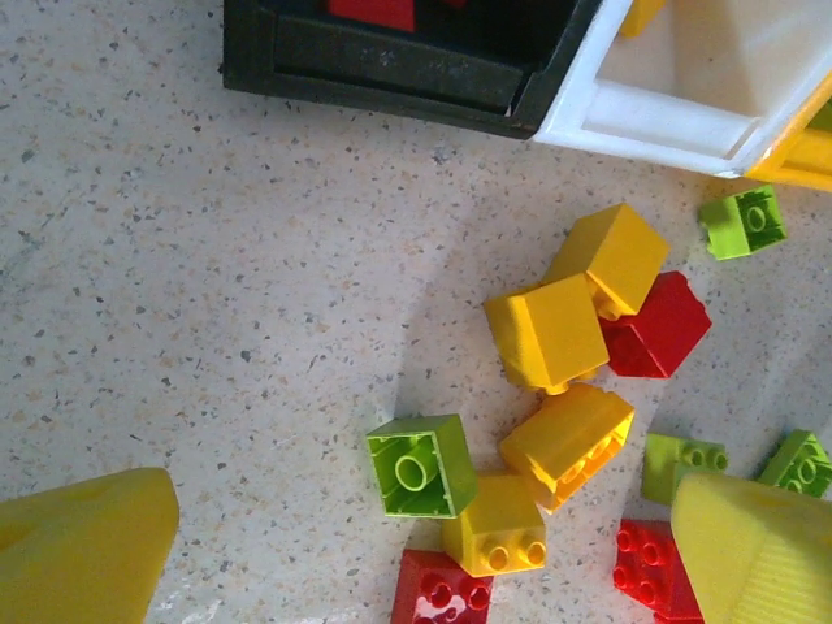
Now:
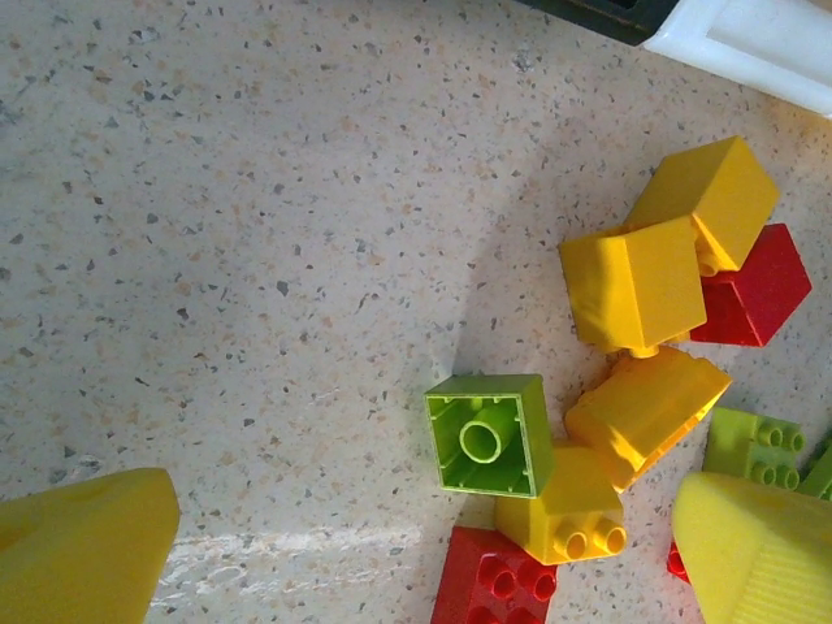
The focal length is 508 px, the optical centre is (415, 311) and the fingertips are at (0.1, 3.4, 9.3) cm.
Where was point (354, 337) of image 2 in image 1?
[307, 391]
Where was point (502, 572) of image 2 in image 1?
[438, 585]
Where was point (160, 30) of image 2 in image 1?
[144, 168]
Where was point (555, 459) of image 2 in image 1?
[479, 485]
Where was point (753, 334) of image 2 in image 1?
[658, 368]
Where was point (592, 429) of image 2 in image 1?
[516, 458]
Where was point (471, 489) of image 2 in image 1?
[407, 514]
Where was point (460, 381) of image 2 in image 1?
[399, 423]
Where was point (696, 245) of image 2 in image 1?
[595, 296]
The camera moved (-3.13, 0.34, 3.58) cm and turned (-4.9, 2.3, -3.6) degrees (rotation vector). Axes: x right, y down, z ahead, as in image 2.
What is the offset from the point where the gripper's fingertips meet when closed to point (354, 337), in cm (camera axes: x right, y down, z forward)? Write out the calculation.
Match in image 1: (307, 391)
Lens distortion: small
Corrected for the turn = (307, 391) rotated by (4.9, -2.3, 3.6) degrees = (283, 340)
Parallax in x = 283 − 354 = -71 px
Pixels from centre = 283 − 415 = -132 px
Depth = (focal length × move right − pixels from centre × move ahead) ÷ parallax = (508 × (-3.13) − (-132) × 3.58) ÷ (-71) = (-1590.04 − (-472.56)) ÷ (-71) = -1117.48 ÷ (-71) = 15.7 cm
Right of the camera = (x − centre x) × depth ÷ focal length = (354 − 415) × 15.7 ÷ 508 = -1.9 cm
Down from the camera = (y − centre y) × depth ÷ focal length = (337 − 311) × 15.7 ÷ 508 = 0.8 cm
From the fingertips = (right, down, depth) − fingertips = (-1.9, 0.8, 15.7) − (0.1, 3.4, 9.3) = (-2.0, -2.6, 6.4) cm
Is that point where the fingertips would close? no
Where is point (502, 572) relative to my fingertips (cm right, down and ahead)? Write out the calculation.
Match in image 1: (438, 585)
Lens distortion: small
Corrected for the turn = (438, 585) rotated by (4.9, -2.3, 3.6) degrees = (402, 531)
Parallax in x = 402 − 502 = -100 px
Pixels from centre = 402 − 415 = -13 px
Depth = (focal length × move right − pixels from centre × move ahead) ÷ parallax = (508 × (-3.13) − (-13) × 3.58) ÷ (-100) = (-1590.04 − (-46.54)) ÷ (-100) = -1543.5 ÷ (-100) = 15.4 cm
Right of the camera = (x − centre x) × depth ÷ focal length = (502 − 415) × 15.4 ÷ 508 = 2.6 cm
Down from the camera = (y − centre y) × depth ÷ focal length = (572 − 311) × 15.4 ÷ 508 = 7.9 cm
From the fingertips = (right, down, depth) − fingertips = (2.6, 7.9, 15.4) − (0.1, 3.4, 9.3) = (2.5, 4.5, 6.1) cm
Is that point where the fingertips would close? no
